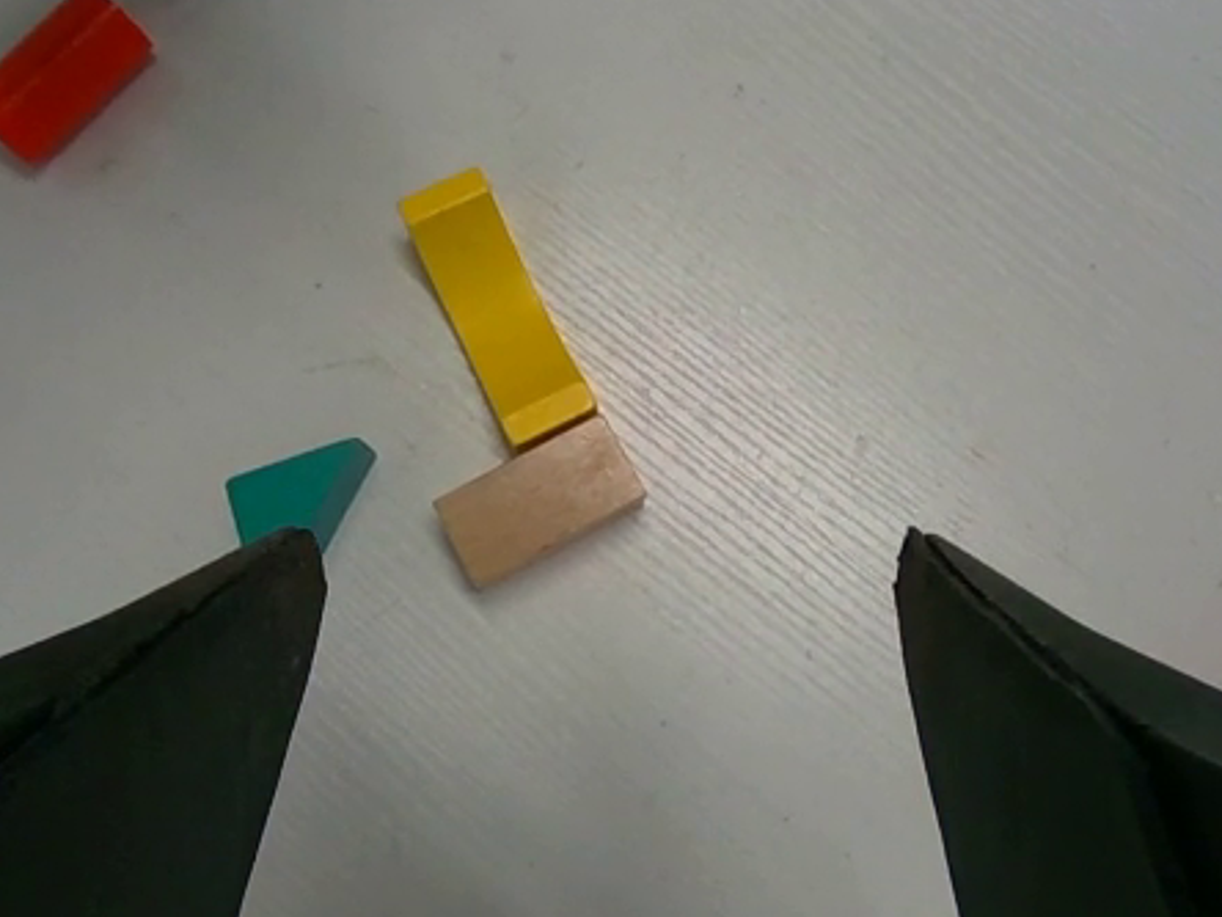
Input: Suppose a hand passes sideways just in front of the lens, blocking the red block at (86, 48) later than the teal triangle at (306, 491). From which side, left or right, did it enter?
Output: right
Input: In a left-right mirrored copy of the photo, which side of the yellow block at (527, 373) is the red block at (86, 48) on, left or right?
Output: right
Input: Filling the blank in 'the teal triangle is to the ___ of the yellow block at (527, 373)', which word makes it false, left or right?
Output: right
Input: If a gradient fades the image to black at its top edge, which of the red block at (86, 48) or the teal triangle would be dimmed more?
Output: the red block
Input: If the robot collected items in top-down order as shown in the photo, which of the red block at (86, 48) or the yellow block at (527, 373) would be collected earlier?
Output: the red block
